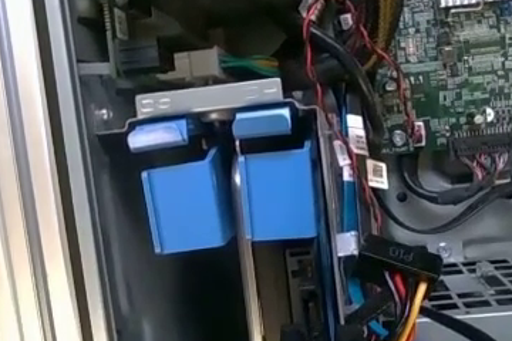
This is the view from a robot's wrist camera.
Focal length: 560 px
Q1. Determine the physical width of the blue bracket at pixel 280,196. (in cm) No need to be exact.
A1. about 2 centimeters

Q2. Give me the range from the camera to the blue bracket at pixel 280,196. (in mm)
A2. about 167 millimeters

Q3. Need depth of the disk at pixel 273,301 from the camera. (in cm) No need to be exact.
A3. about 18 centimeters

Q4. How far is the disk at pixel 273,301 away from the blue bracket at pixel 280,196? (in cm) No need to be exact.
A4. about 3 centimeters

